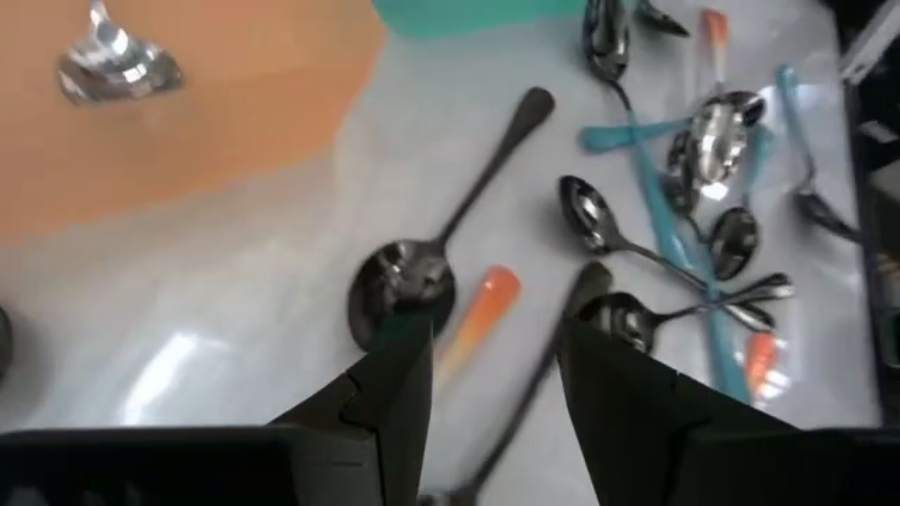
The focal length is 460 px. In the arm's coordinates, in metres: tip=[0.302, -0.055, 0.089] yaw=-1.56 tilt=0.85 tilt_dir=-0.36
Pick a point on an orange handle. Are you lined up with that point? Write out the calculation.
Orange handle: at (483, 312)
Where the gripper would land, going straight down: (398, 388)
Gap right in the picture ~ 0.037 m
Gap up in the picture ~ 0.036 m
Picture right, in the arm's axes = (cos(yaw), sin(yaw)) = (cos(-1.56), sin(-1.56)) = (0.011, -1.000)
Picture up, in the arm's axes = (-sin(yaw), cos(yaw)) = (1.000, 0.011)
Move = gap right * picture right + gap up * picture up = 0.037 * (0.011, -1.000) + 0.036 * (1.000, 0.011) = (0.036, -0.037) m
New position = tip + move = (0.302, -0.055) + (0.036, -0.037) = (0.338, -0.092) m
Length of the move = sqrt(0.036**2 + (-0.037)**2) = 0.052 m
Lined up (within 0.02 m)? 0.052 >= 0.02, so no
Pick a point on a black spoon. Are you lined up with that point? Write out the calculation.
Black spoon: at (450, 224)
Where the gripper would land, going straight down: (398, 388)
Gap right in the picture ~ 0.022 m
Gap up in the picture ~ 0.079 m
Picture right, in the arm's axes = (cos(yaw), sin(yaw)) = (cos(-1.56), sin(-1.56)) = (0.011, -1.000)
Picture up, in the arm's axes = (-sin(yaw), cos(yaw)) = (1.000, 0.011)
Move = gap right * picture right + gap up * picture up = 0.022 * (0.011, -1.000) + 0.079 * (1.000, 0.011) = (0.079, -0.021) m
New position = tip + move = (0.302, -0.055) + (0.079, -0.021) = (0.381, -0.076) m
Length of the move = sqrt(0.079**2 + (-0.021)**2) = 0.082 m
Lined up (within 0.02 m)? 0.082 >= 0.02, so no
